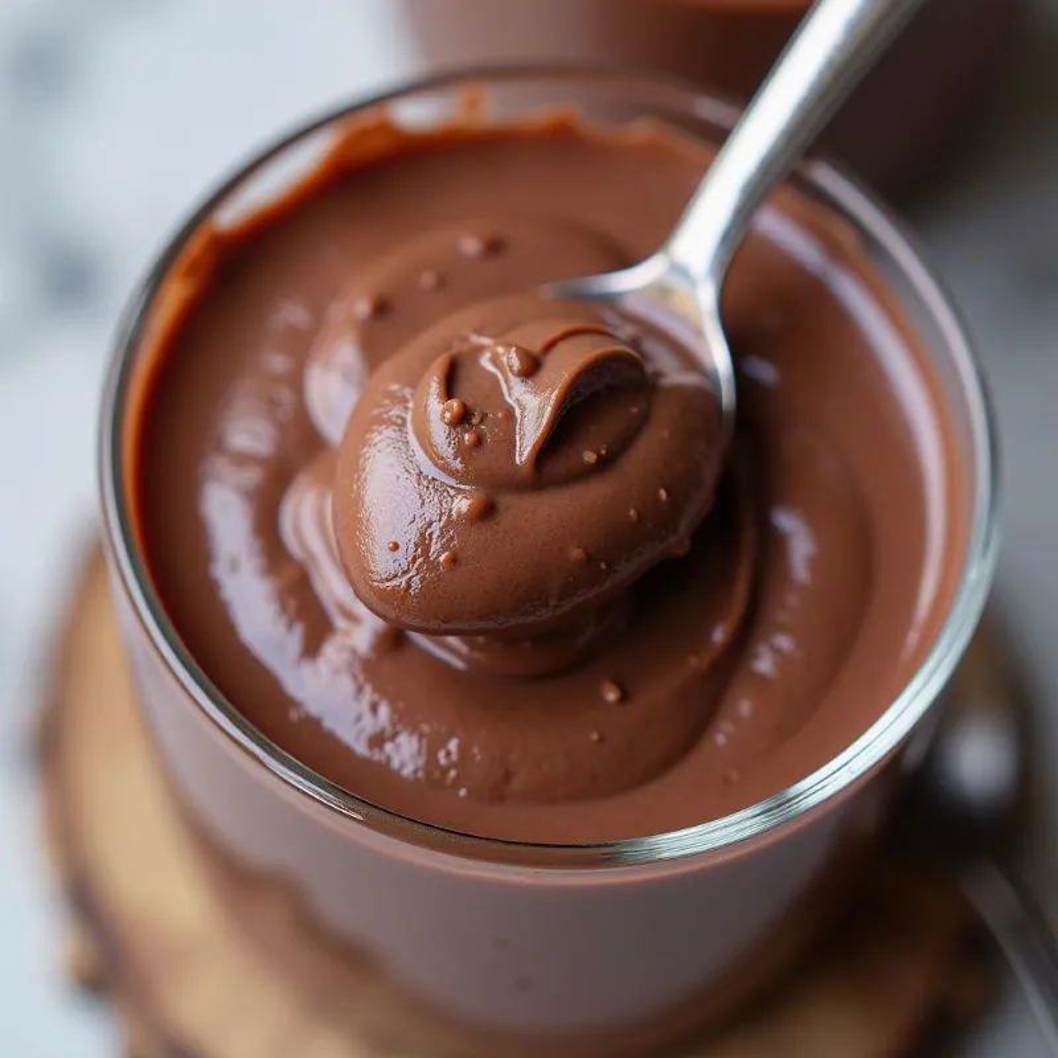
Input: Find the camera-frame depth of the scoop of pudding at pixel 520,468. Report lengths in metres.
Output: It's about 0.200 m away.
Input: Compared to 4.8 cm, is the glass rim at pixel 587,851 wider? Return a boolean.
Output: true
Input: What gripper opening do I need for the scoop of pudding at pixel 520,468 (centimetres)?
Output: The scoop of pudding at pixel 520,468: about 3.3 cm.
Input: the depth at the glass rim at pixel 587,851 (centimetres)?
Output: 19.6 cm, roughly.
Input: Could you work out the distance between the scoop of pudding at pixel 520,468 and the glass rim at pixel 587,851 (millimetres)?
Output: About 32 mm, straight-line.
